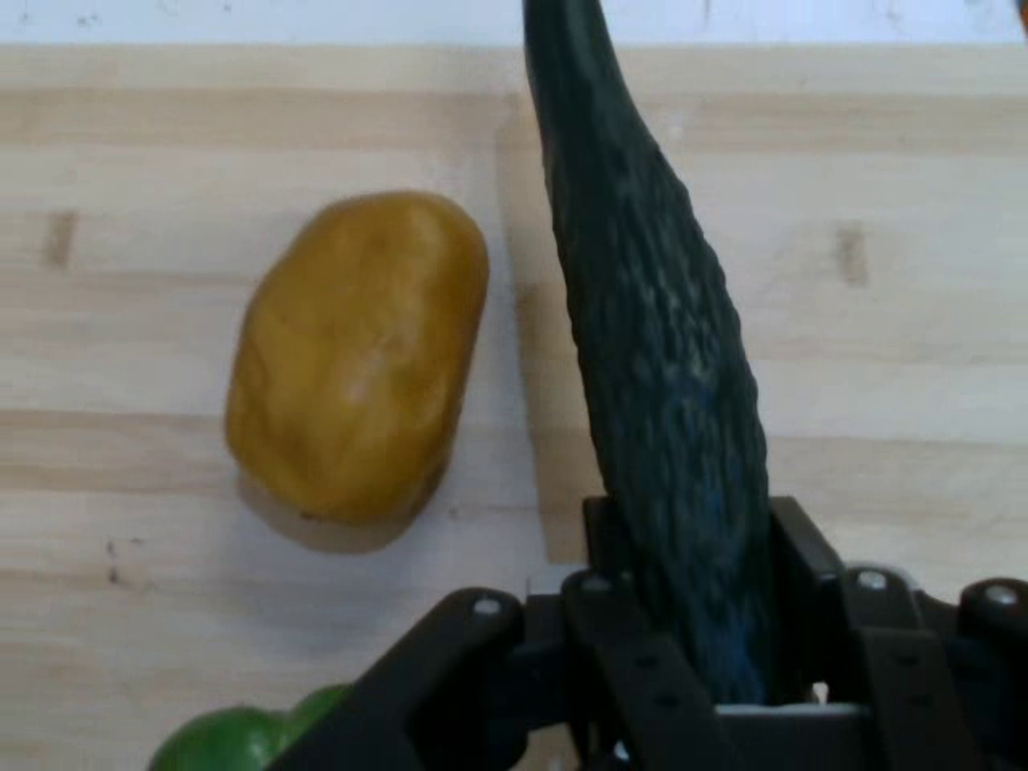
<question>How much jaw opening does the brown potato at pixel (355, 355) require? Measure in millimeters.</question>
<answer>58 millimeters.</answer>
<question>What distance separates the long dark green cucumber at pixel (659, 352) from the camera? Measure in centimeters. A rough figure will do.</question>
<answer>17 centimeters.</answer>
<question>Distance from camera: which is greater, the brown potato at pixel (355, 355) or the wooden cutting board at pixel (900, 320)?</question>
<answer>The wooden cutting board.</answer>
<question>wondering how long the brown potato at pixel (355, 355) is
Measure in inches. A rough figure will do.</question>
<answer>3 inches.</answer>
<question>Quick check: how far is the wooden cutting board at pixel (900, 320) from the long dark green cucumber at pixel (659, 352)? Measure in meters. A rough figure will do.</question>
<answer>0.15 meters.</answer>
